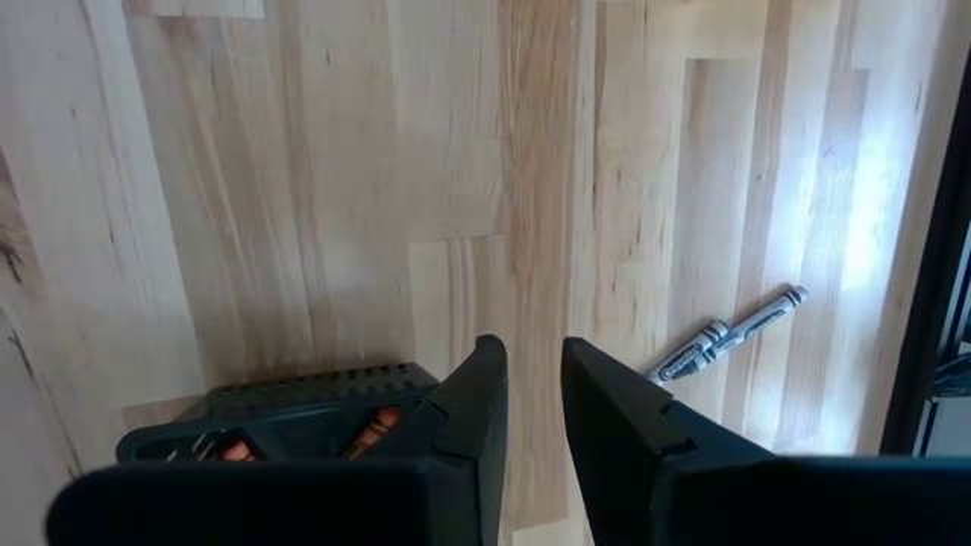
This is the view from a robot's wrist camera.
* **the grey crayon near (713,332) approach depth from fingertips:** 14.4 centimeters
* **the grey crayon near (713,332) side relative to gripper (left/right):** right
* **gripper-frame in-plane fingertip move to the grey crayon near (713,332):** 10.9 centimeters to the right, then 6.9 centimeters down
